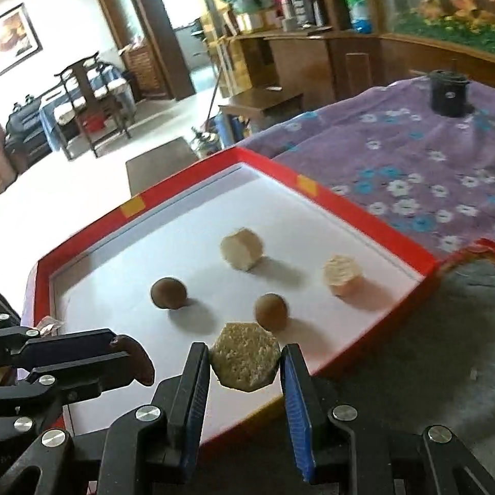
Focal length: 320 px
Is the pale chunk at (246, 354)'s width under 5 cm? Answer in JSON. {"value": true}
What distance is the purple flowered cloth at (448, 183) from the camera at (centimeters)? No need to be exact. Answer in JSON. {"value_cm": 26}
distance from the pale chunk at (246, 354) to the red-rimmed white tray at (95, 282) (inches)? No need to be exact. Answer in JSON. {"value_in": 8}
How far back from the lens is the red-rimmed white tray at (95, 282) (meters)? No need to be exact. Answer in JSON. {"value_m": 0.28}
